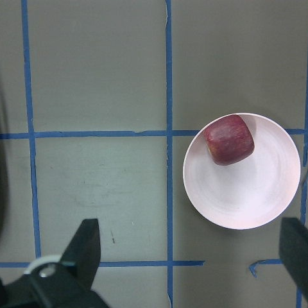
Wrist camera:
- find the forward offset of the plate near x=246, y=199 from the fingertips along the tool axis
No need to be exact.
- The plate near x=246, y=199: 36 centimeters.
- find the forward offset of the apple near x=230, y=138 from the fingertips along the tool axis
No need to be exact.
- The apple near x=230, y=138: 29 centimeters.
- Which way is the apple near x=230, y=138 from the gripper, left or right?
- Right, that's it.
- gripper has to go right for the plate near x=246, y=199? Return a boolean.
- True
